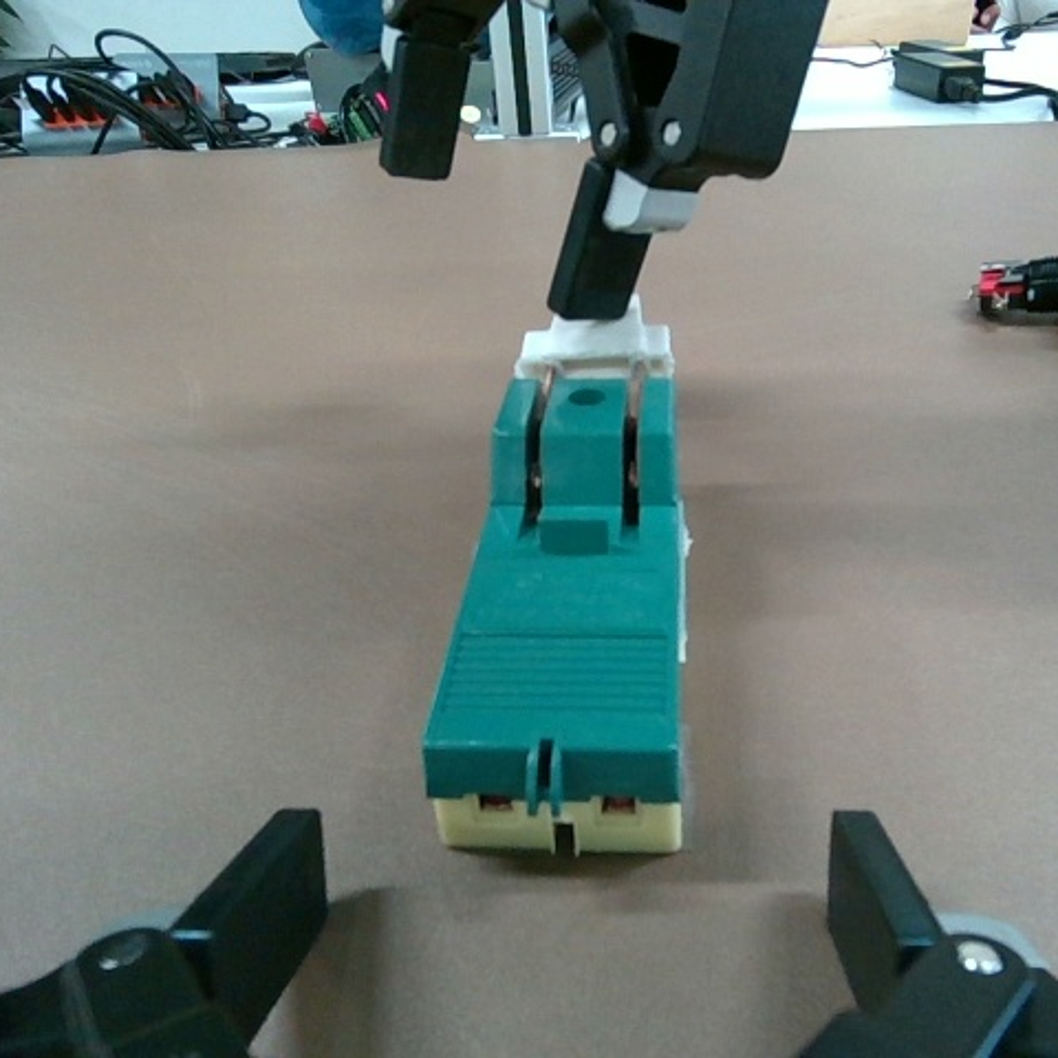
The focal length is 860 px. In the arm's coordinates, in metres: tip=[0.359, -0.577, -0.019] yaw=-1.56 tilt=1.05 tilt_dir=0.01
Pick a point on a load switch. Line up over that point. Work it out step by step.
Load switch: pixel (563, 640)
Going straight down, the gripper lands at: (574, 861)
Offset right in the image ≈ -0.001 m
Offset up in the image ≈ 0.020 m
Image right, in the arm's axes = (cos(yaw), sin(yaw)) = (cos(-1.56), sin(-1.56)) = (0.011, -1.000)
Image up, in the arm's axes = (-sin(yaw), cos(yaw)) = (1.000, 0.011)
Move = offset right × image right + offset up × image up = -0.001 × (0.011, -1.000) + 0.020 × (1.000, 0.011) = (0.020, 0.001) m
New position = tip + move = (0.359, -0.577) + (0.020, 0.001) = (0.379, -0.576) m
Distance to move = √(0.020² + 0.001²) = 0.02002 m
Lined up already (within 0.02 m)? 0.02002 ≥ 0.02, so no
